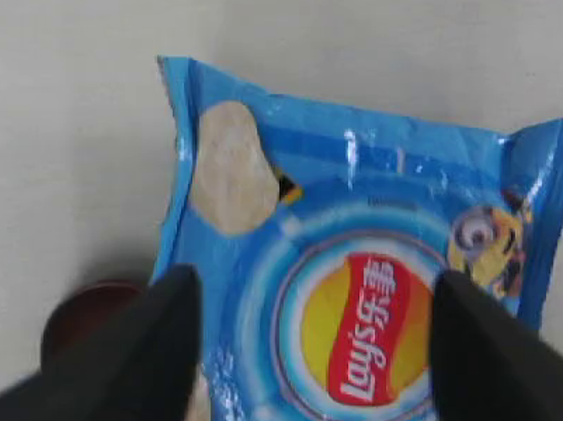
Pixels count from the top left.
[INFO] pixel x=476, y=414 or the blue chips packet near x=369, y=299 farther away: the blue chips packet near x=369, y=299
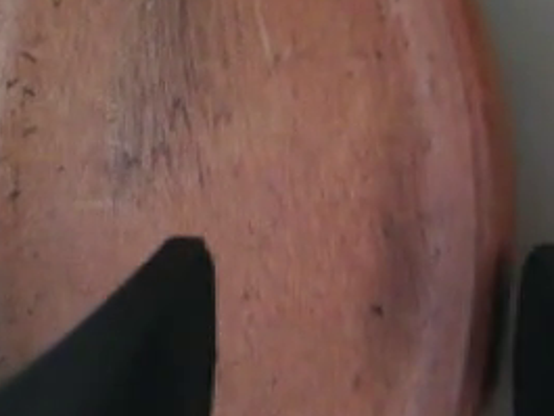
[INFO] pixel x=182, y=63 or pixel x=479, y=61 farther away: pixel x=182, y=63
